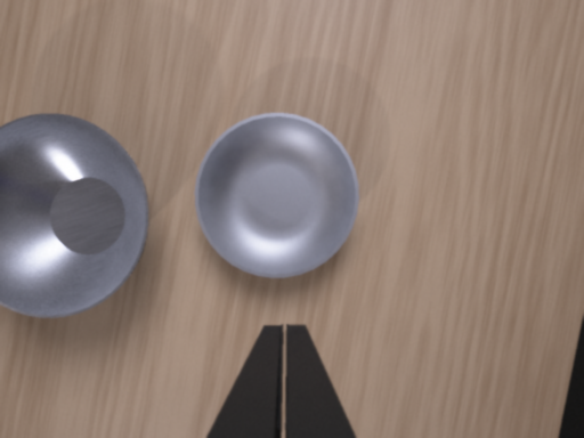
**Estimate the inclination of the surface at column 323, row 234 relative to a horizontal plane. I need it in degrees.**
around 36°

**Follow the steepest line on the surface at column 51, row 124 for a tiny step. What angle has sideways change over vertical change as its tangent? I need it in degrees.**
around 26°

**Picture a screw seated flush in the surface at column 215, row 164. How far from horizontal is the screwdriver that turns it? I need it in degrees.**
around 41°

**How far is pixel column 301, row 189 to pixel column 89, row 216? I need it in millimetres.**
around 193 mm

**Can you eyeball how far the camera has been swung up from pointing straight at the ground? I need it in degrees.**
around 3°

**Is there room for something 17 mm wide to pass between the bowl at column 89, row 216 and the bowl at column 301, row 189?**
yes

